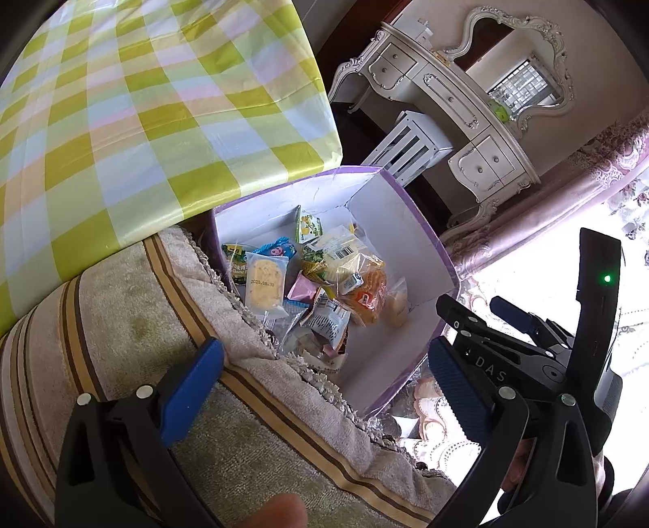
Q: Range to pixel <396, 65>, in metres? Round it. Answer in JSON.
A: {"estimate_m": 0.94}
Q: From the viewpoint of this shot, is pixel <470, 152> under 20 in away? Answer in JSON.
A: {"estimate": false}
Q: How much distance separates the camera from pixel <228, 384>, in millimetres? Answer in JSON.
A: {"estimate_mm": 98}
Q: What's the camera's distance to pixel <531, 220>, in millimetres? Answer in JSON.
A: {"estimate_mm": 789}
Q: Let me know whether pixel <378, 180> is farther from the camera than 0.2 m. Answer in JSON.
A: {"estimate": true}
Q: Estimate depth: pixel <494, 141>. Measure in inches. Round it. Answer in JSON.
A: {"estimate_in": 34}
